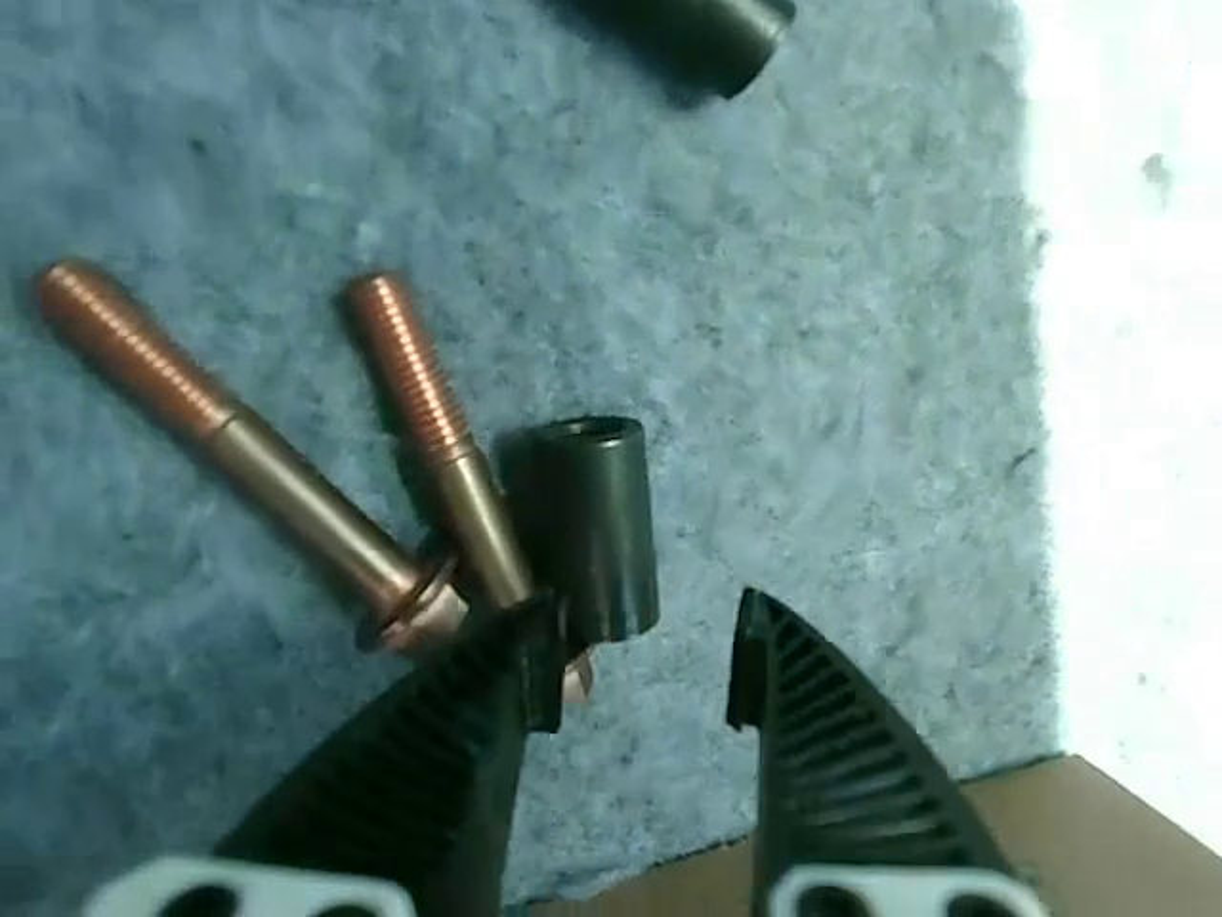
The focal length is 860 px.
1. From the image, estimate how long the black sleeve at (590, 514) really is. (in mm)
About 36 mm
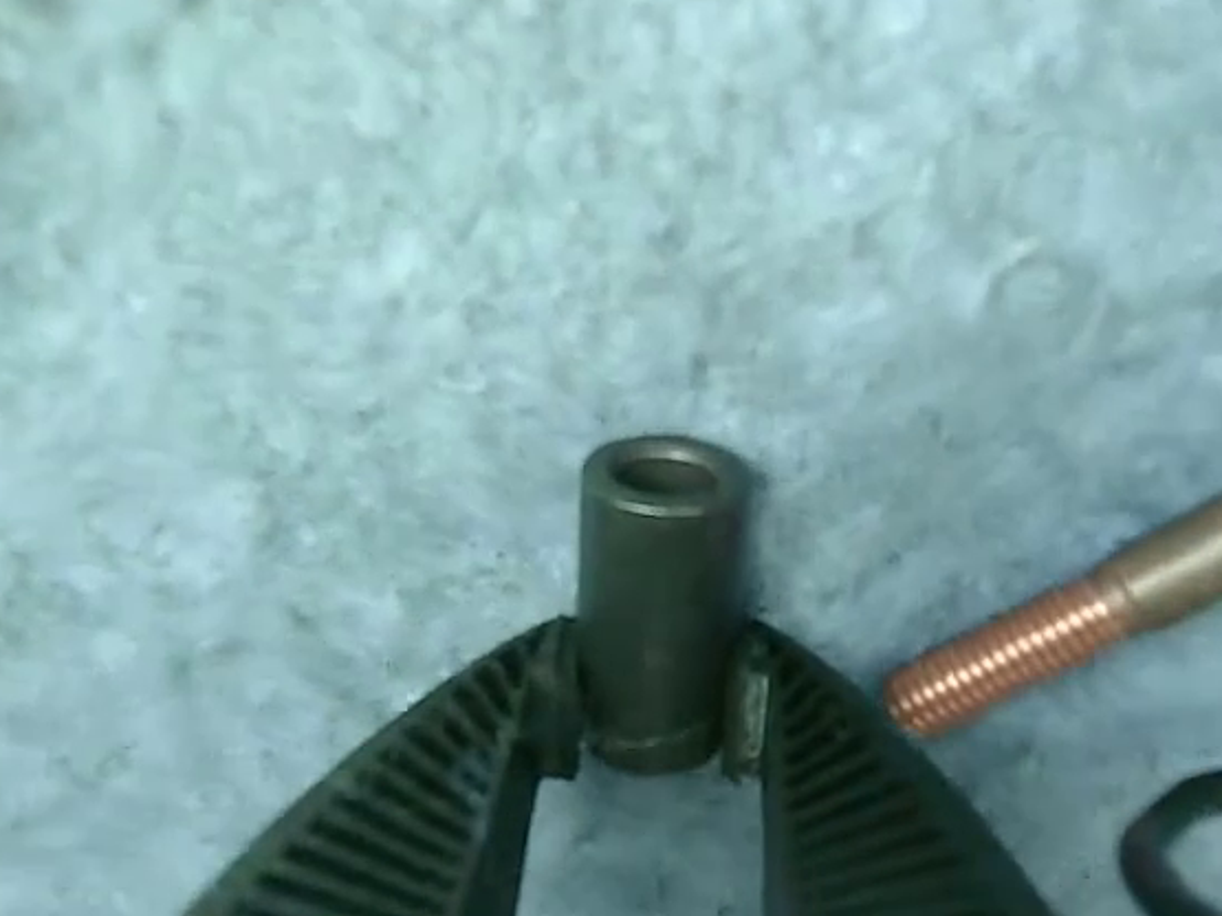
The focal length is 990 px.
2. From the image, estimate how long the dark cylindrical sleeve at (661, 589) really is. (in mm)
About 37 mm
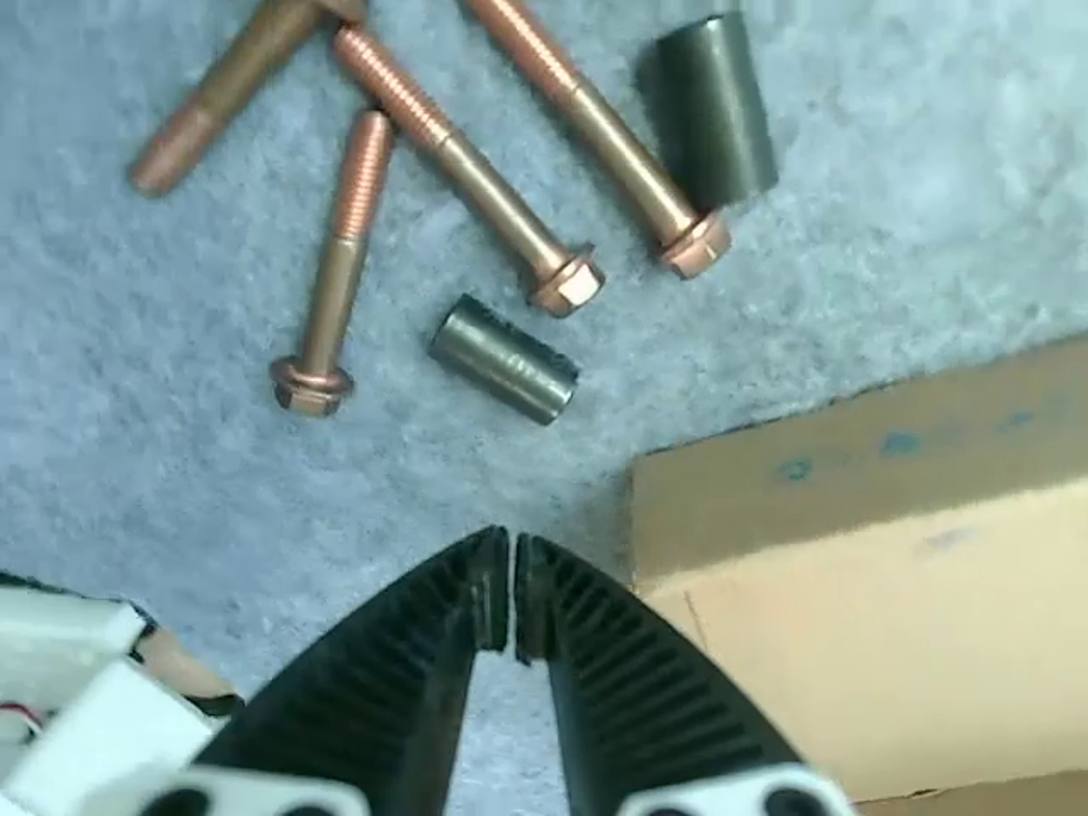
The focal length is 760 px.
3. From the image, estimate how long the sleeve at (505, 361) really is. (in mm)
About 35 mm
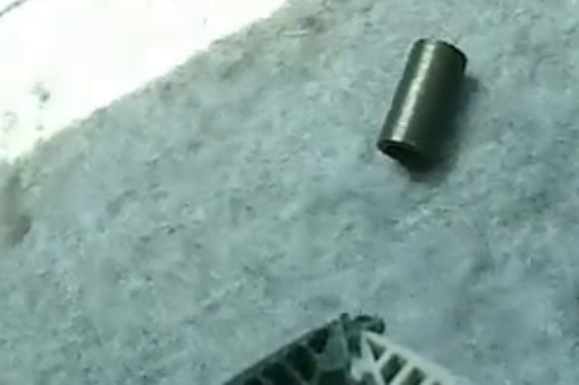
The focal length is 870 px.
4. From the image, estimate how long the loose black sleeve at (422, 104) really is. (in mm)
About 38 mm
